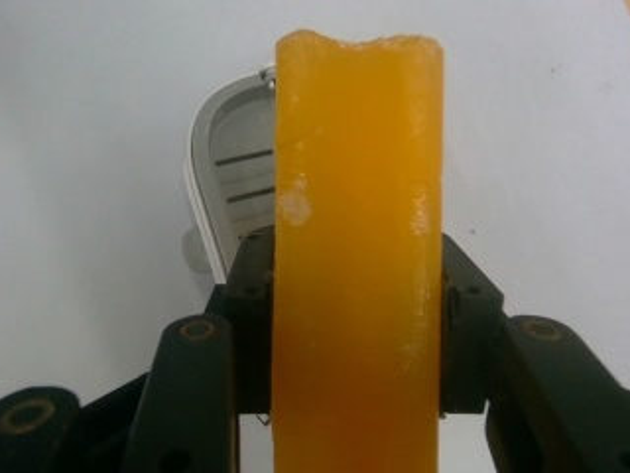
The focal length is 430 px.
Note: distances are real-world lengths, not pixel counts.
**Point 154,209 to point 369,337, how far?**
Around 0.171 metres

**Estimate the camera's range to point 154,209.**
Around 0.215 metres

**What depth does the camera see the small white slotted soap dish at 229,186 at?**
Around 0.171 metres

